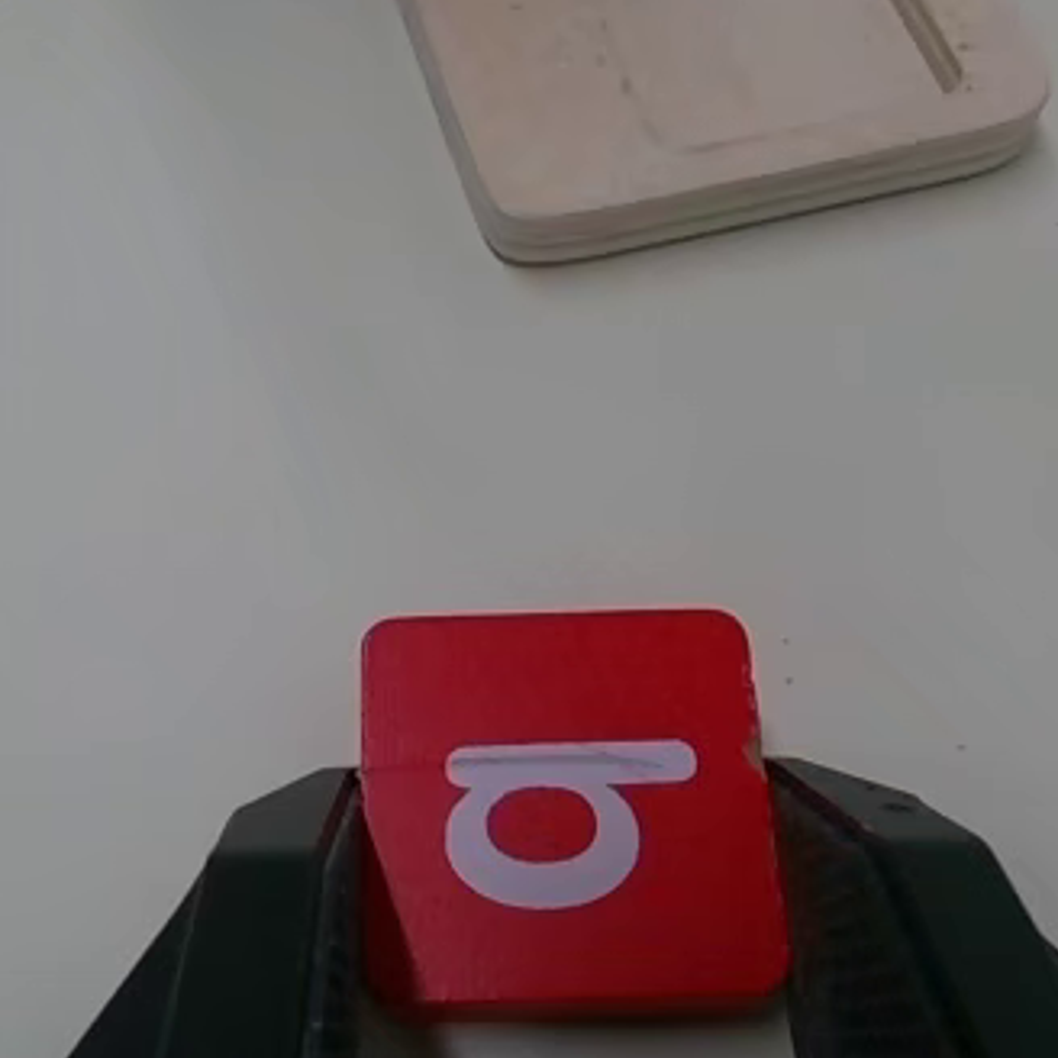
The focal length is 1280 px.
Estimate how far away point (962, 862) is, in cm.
7.5
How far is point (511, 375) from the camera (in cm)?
13.0
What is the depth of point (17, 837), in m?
0.11
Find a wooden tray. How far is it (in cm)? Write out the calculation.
Position in the image: (649, 75)
Edges: (433, 87), (1046, 87)
Span in the image = 1046 − 433 = 613 px
Real span ≈ 6.6 cm
Depth = focal length × real span / span in the image = 1280 × 6.6 / 613 = 13.8 cm
